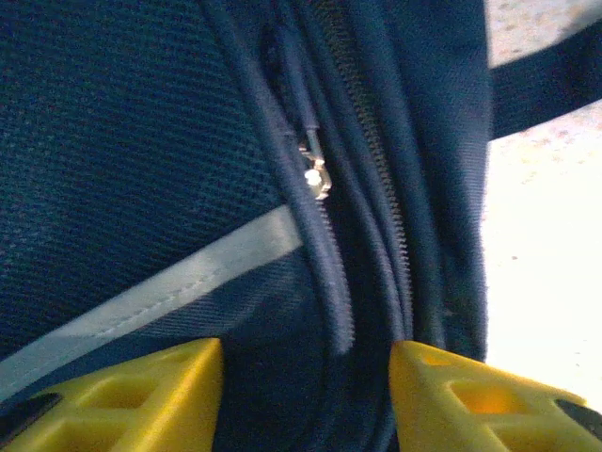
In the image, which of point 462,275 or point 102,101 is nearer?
point 102,101

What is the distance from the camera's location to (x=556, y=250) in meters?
0.136

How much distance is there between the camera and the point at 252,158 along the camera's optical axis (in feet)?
0.252

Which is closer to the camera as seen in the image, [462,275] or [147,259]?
[147,259]

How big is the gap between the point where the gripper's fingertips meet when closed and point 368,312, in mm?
20

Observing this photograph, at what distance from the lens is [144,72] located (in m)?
0.079

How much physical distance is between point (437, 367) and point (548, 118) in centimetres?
10.3

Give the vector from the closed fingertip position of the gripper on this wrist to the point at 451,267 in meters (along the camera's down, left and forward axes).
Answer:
(-0.022, -0.043, 0.013)

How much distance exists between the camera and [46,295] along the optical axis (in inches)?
3.37

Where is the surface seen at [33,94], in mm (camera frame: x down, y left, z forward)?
(-28, 58, 79)

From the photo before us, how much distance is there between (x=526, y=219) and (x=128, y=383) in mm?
139

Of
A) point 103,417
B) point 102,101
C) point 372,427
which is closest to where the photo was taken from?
point 103,417

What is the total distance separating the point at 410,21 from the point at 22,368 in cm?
13.3

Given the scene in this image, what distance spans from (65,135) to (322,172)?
0.058 meters

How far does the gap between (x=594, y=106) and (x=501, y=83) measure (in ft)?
0.104

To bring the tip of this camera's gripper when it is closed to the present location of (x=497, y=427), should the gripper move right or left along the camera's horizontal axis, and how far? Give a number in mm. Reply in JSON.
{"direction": "right", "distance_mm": 30}

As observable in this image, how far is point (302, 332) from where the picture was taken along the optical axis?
0.284 feet

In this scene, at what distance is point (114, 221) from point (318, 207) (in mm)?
47

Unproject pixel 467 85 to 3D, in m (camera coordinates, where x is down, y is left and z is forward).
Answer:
(-0.040, -0.047, 0.103)

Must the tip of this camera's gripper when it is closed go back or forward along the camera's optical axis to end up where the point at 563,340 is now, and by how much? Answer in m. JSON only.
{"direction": "forward", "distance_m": 0.048}

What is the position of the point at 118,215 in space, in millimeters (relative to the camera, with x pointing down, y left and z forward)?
(-2, 42, 83)

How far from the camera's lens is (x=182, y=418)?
0.067 metres

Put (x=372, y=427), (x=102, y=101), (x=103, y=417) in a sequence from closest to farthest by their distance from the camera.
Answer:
1. (x=103, y=417)
2. (x=102, y=101)
3. (x=372, y=427)

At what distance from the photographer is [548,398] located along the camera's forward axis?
0.207ft

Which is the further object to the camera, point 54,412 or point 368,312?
point 368,312

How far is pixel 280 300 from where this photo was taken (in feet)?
0.275

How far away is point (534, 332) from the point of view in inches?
5.63
